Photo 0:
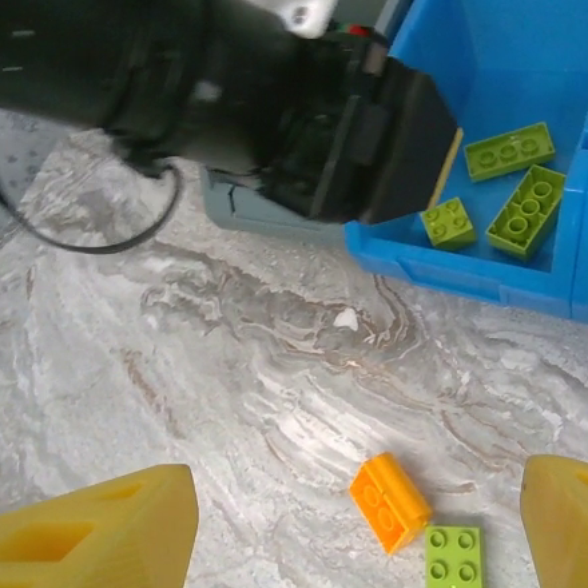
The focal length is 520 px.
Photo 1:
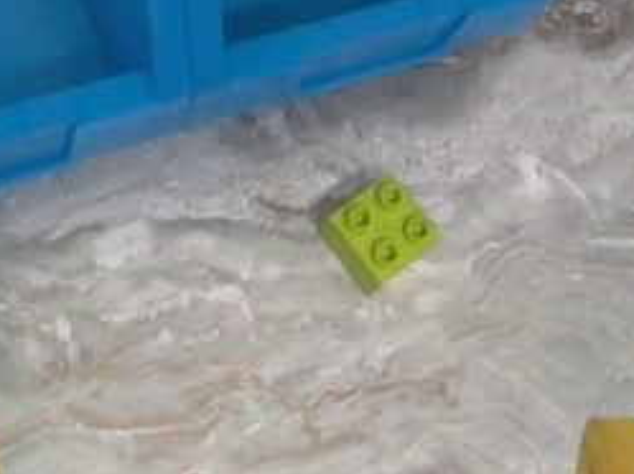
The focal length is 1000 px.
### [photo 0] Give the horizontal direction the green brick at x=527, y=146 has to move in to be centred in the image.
Left

